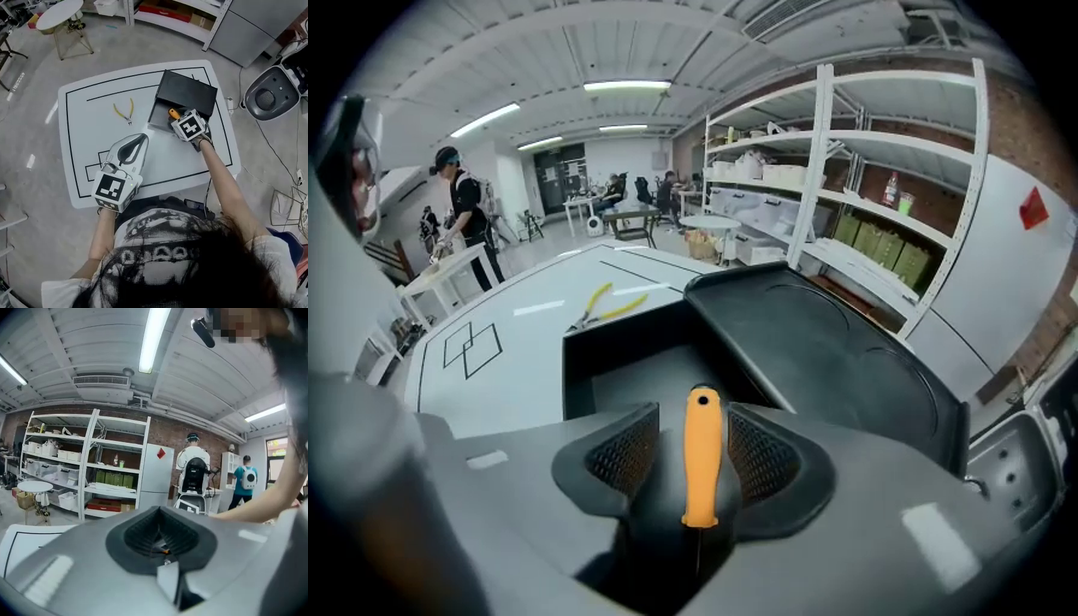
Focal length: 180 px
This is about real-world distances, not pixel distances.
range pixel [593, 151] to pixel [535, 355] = 6993 mm.
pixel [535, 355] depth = 185 mm.
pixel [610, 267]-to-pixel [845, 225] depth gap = 718 mm.
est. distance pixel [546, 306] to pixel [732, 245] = 1877 mm.
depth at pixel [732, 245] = 1868 mm.
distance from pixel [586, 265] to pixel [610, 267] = 65 mm.
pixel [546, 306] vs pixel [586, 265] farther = Pixel [586, 265].
